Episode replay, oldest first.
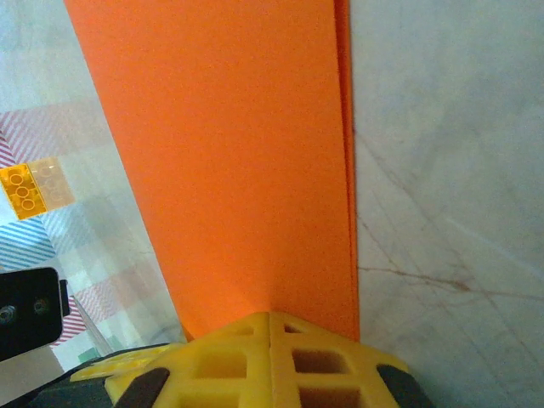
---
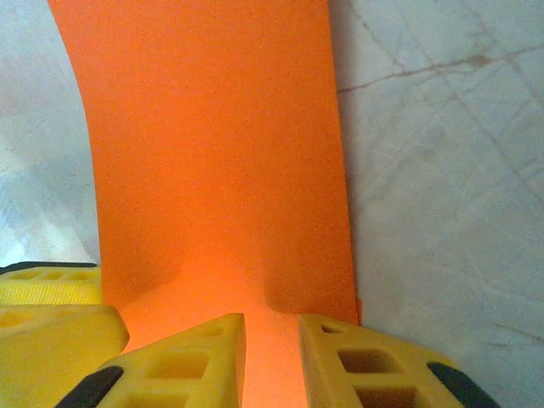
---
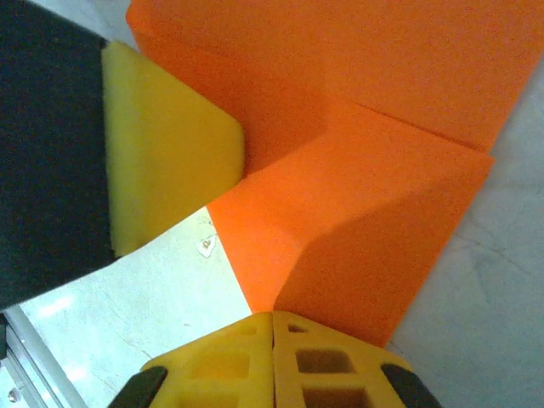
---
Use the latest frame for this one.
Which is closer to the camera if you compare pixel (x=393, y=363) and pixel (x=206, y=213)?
pixel (x=393, y=363)
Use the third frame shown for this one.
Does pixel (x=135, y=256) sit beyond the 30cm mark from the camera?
no
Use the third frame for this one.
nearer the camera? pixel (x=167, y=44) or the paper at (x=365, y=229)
the paper at (x=365, y=229)
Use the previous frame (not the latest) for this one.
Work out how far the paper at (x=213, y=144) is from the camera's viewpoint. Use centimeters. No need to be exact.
around 8cm
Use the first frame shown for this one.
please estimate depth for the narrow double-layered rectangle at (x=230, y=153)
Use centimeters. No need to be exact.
around 6cm
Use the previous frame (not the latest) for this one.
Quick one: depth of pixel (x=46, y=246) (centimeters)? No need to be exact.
around 25cm
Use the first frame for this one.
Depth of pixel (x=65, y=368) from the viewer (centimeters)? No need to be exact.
around 64cm
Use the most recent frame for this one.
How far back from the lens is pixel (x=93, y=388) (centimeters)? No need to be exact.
around 19cm
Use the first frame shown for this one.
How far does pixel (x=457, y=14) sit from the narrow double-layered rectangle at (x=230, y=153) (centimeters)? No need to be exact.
around 4cm
